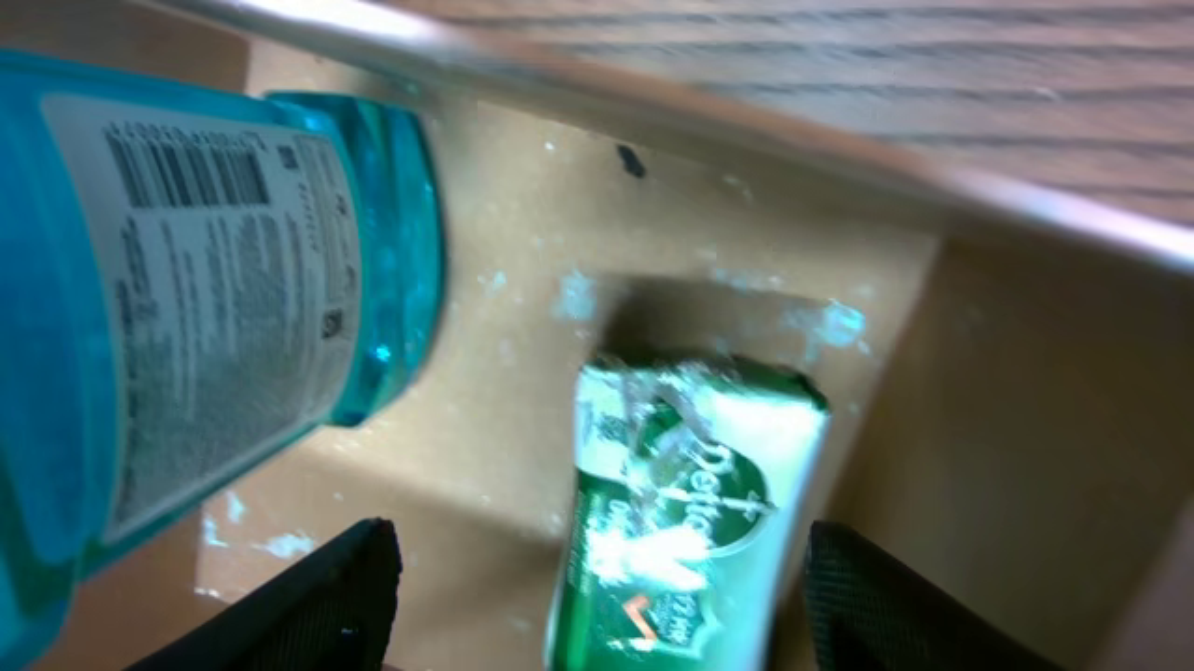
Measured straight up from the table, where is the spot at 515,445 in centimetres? 0.0 centimetres.
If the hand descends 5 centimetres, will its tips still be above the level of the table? Yes.
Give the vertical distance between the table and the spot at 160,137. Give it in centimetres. 8.3 centimetres.
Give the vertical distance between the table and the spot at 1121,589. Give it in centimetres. 8.4 centimetres.
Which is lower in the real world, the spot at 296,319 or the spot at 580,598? The spot at 580,598.
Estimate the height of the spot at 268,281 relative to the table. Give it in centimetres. 7.1 centimetres.
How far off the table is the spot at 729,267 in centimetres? 0.0 centimetres.
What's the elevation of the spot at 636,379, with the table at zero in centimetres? 2.7 centimetres.
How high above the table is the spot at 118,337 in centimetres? 9.7 centimetres.
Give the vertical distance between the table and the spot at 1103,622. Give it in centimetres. 8.5 centimetres.
